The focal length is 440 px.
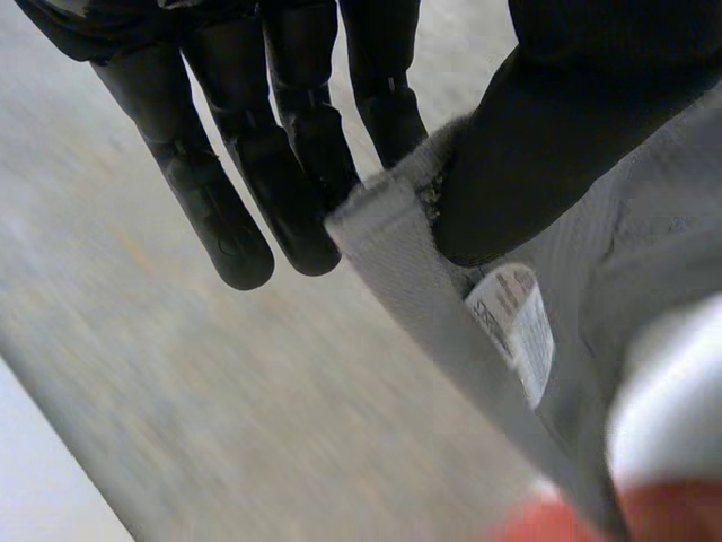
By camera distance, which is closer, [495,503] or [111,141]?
[495,503]

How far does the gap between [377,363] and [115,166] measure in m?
0.471

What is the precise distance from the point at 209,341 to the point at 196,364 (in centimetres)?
3.4

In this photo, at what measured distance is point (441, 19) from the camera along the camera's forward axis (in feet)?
2.238

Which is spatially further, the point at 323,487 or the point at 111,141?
the point at 111,141

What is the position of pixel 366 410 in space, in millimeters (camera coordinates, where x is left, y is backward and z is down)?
(-5, -578, 177)

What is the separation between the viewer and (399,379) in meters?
0.585

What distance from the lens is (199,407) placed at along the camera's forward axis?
58.1 centimetres

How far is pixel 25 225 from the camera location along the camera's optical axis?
2.053ft

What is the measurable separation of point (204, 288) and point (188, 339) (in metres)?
0.071

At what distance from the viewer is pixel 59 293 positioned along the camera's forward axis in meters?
0.608

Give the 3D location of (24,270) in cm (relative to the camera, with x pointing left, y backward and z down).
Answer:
(47.3, -61.4, -0.6)

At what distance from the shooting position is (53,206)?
0.630 metres

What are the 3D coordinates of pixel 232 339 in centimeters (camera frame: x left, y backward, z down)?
(17.4, -59.6, 8.7)

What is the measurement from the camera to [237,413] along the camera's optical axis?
578 millimetres

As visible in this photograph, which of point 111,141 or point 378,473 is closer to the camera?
point 378,473

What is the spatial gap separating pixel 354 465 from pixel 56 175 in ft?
1.926

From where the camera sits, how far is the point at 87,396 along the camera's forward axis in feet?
1.915

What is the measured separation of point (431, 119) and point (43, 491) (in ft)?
2.231

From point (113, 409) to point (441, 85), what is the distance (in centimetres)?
64.9

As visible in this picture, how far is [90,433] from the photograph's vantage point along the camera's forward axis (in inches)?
22.66
